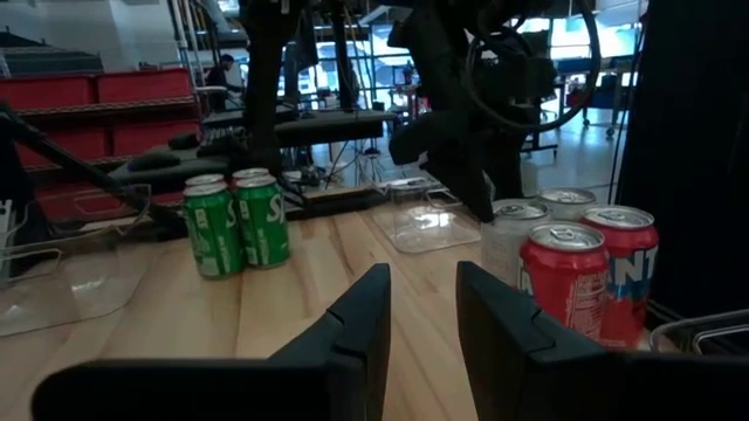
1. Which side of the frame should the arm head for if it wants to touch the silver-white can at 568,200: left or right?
right
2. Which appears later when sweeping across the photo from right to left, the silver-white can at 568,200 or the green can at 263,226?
the green can
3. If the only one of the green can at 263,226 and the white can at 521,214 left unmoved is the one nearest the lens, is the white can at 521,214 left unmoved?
yes
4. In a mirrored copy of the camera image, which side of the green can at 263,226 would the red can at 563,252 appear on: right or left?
left
